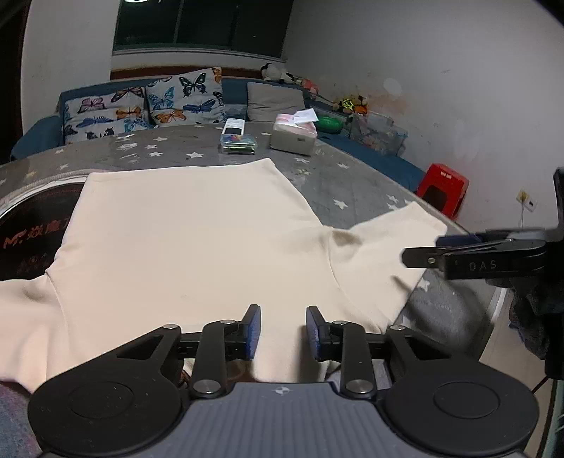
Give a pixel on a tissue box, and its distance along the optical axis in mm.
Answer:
(293, 135), 478 mm

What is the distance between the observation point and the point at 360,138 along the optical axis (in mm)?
1982

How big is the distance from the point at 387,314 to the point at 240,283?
0.411 feet

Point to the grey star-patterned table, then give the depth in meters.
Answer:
[352, 183], 0.435 meters

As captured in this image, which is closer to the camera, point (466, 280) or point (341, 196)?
point (466, 280)

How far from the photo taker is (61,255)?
17.7cm

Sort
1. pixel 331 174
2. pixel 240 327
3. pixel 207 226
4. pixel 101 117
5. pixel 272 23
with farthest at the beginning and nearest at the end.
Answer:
pixel 272 23 → pixel 101 117 → pixel 331 174 → pixel 207 226 → pixel 240 327

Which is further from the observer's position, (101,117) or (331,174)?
(101,117)

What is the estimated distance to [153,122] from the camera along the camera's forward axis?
1540 mm

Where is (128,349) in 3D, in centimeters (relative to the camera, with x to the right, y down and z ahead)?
(-5.2, 3.4, 7.2)

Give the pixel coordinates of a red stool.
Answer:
(442,186)

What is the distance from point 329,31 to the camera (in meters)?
2.055

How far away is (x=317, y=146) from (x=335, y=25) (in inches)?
100.17

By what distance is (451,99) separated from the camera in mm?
1477

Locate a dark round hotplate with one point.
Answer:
(28, 229)

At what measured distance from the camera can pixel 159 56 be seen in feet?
5.753

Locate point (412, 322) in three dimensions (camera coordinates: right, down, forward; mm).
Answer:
(115, 67, 208)

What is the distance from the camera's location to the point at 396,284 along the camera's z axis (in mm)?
239

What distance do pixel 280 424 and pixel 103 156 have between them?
1.603 ft

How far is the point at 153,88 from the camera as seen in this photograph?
146.4 centimetres

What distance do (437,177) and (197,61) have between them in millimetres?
2390
